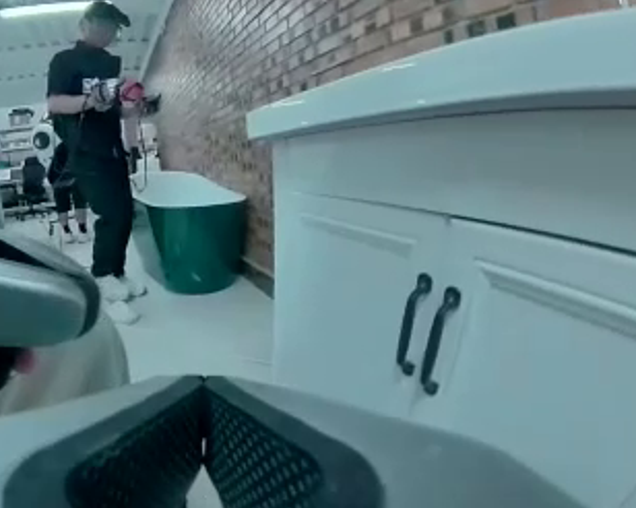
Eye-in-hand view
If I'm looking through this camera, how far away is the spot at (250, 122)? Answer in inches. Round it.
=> Approximately 20 in.
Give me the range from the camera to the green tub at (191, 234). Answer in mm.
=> Approximately 1521 mm.
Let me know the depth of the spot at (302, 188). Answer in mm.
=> Approximately 501 mm.
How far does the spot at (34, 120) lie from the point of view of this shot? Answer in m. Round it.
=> Approximately 3.42 m.
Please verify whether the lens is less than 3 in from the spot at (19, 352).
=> No.
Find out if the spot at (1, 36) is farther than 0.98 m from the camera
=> Yes.
